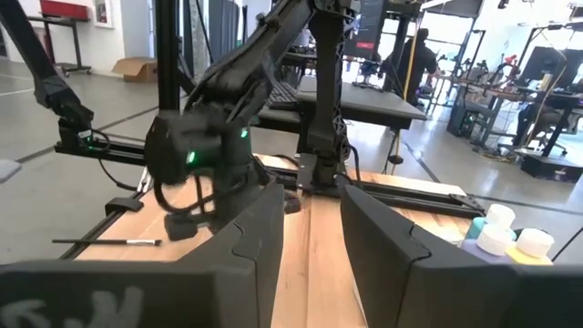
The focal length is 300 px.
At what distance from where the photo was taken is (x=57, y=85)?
2.107ft

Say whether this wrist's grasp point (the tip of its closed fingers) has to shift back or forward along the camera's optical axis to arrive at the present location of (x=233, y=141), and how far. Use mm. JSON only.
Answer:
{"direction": "forward", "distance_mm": 243}

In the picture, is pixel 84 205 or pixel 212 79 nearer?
pixel 212 79

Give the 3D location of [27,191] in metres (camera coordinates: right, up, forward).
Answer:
(-1.717, -0.173, 1.916)

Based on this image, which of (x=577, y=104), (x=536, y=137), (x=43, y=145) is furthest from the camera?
(x=536, y=137)

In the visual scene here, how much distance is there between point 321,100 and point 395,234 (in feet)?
1.77

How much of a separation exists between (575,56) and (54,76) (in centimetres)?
480.8

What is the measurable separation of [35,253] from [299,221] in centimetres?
159.7

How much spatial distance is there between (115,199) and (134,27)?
5.58 meters

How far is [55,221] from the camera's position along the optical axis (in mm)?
1691

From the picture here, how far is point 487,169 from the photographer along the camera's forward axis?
3605 mm

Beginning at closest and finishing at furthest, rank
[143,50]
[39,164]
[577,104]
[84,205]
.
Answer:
[84,205] → [39,164] → [577,104] → [143,50]

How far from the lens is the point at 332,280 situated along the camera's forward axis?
0.45 meters

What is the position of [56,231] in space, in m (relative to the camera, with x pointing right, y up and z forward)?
(-1.288, -0.369, 1.617)

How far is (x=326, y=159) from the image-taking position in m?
0.67

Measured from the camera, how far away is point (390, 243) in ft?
0.22

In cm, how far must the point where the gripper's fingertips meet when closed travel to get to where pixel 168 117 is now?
24.9

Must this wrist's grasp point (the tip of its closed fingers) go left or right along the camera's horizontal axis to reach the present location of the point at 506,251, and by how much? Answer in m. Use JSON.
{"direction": "right", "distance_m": 0.234}

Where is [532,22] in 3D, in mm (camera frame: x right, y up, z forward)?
(3614, 2124, 4332)

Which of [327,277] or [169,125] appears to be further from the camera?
[327,277]

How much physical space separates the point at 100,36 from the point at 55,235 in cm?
448.5

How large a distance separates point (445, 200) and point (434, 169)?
293.5 centimetres

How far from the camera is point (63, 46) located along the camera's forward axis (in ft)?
15.60

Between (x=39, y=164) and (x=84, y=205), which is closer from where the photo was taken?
(x=84, y=205)

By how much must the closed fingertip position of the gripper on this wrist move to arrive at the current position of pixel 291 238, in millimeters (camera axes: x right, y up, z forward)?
(-7, -112, 419)

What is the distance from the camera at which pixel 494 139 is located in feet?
14.16

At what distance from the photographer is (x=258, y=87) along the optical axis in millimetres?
357
